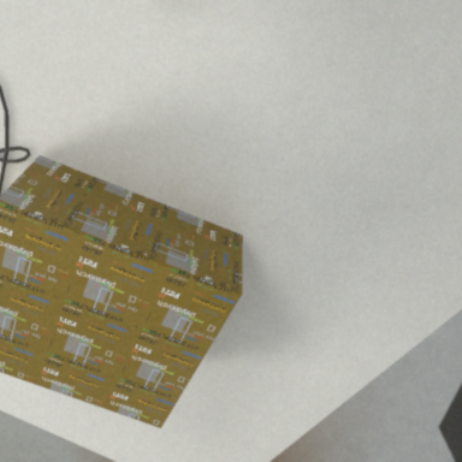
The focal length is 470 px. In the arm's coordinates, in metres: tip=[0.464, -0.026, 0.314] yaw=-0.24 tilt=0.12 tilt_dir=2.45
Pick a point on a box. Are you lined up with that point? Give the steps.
Box: at (101, 291)
Going straight down, the gripper lands at: (228, 57)
Error right in the image ≈ -0.089 m
Error up in the image ≈ -0.163 m
Image right, in the arm's axes = (cos(yaw), sin(yaw)) = (cos(-0.24), sin(-0.24)) = (0.971, -0.238)
Image up, in the arm's axes = (-sin(yaw), cos(yaw)) = (0.238, 0.971)
Move = error right · image right + error up · image up = -0.089 · (0.971, -0.238) + (-0.163) · (0.238, 0.971) = (-0.125, -0.137) m
New position = tip + move = (0.464, -0.026) + (-0.125, -0.137) = (0.339, -0.163) m
Length of the move = √((-0.125)² + (-0.137)²) = 0.185 m
Lined up (within 0.02 m)? 0.185 ≥ 0.02, so no
